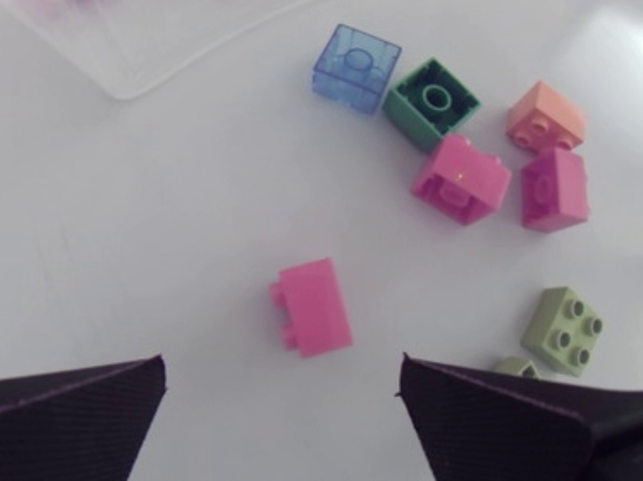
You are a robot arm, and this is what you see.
* **the red brick real width:** 2.0 centimetres
* **longest extent of the red brick:** 3.1 centimetres
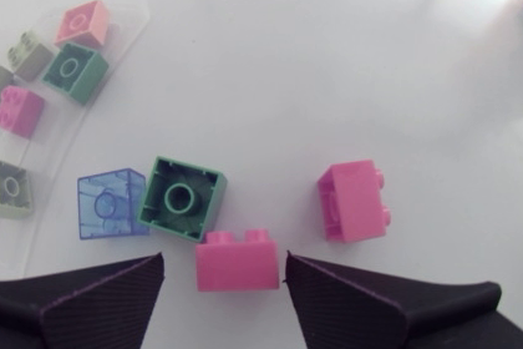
* **longest extent of the pink brick at (242, 251):** 3.1 centimetres
